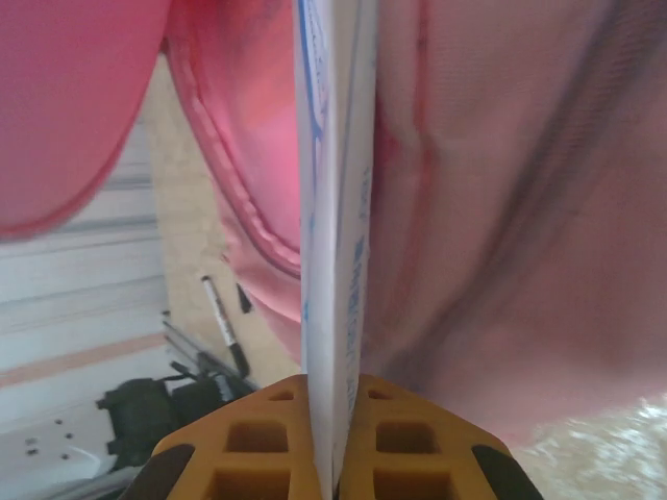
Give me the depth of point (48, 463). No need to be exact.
Roughly 37 cm.
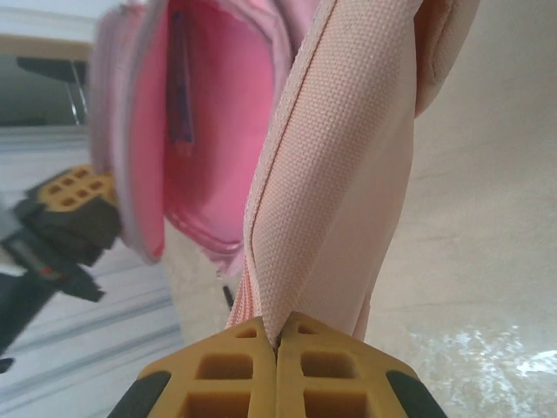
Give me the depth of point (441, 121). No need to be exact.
Roughly 23 cm.
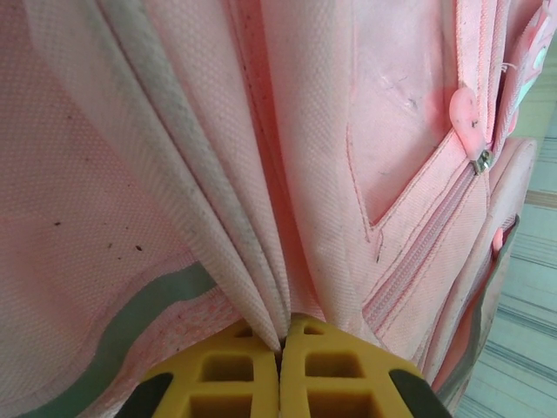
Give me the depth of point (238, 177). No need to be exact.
Roughly 7 cm.
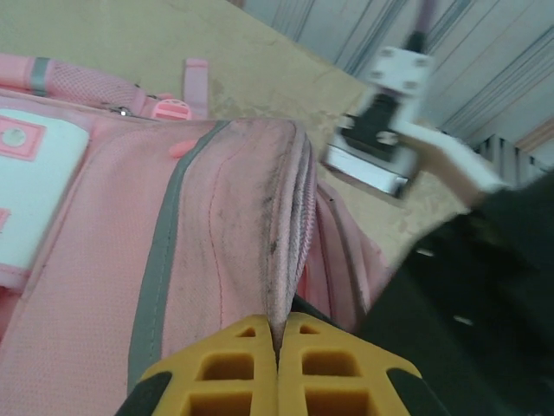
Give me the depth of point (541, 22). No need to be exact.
Roughly 42 cm.
